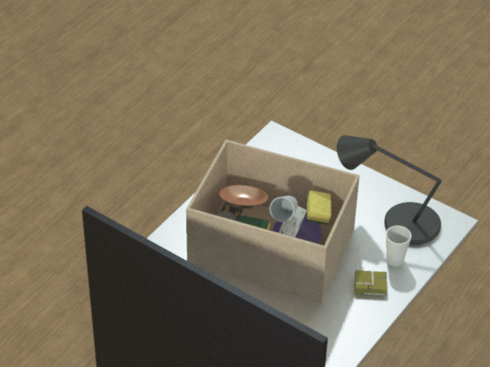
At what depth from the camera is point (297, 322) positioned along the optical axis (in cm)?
345.6

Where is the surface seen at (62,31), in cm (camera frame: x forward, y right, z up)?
(615.2, -79.0, 65.7)

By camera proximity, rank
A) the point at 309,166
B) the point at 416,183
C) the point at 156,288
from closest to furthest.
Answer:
the point at 156,288, the point at 309,166, the point at 416,183

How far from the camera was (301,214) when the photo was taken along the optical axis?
396.9 cm

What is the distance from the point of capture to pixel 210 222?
12.628 feet

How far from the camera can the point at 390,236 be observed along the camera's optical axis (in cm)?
399.2

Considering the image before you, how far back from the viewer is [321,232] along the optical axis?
4049 mm

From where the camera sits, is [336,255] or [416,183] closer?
[336,255]

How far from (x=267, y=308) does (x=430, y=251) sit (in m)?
0.745

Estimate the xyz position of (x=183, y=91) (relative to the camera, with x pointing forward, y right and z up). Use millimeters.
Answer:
(5883, -255, 382)

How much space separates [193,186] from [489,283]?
118.7 cm

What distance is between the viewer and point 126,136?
5.681 metres

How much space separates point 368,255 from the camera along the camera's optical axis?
158.90 inches

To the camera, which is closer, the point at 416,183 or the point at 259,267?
the point at 259,267

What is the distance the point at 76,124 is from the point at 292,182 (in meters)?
1.871

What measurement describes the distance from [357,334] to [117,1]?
9.510ft

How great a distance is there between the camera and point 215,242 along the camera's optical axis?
153.44 inches
